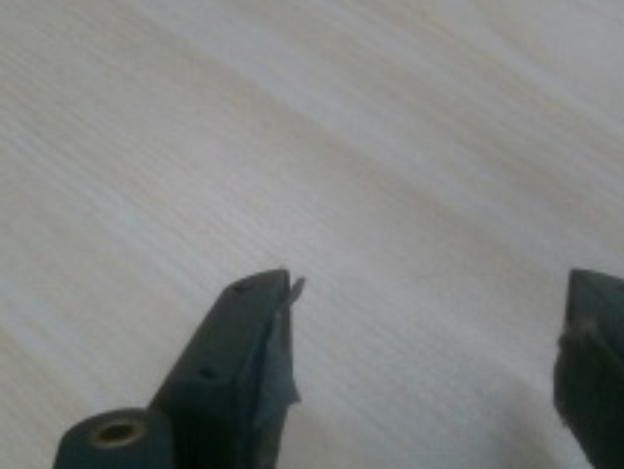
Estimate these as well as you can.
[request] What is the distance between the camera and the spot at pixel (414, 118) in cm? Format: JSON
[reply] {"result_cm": 15.4}
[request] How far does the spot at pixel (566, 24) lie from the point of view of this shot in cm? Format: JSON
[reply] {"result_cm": 16.2}
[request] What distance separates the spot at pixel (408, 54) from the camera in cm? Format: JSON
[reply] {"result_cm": 16.4}
